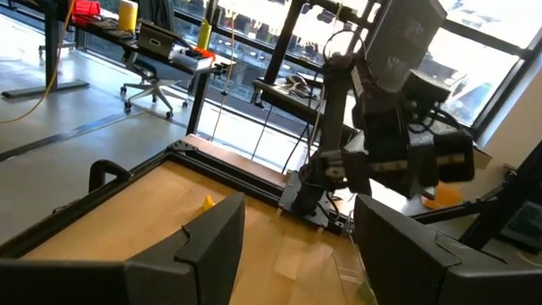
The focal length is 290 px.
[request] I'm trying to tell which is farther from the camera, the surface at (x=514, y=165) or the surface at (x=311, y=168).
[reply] The surface at (x=514, y=165)
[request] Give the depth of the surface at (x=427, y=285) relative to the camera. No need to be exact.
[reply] 6 cm
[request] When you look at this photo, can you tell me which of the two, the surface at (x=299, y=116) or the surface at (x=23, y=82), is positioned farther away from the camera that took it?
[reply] The surface at (x=23, y=82)
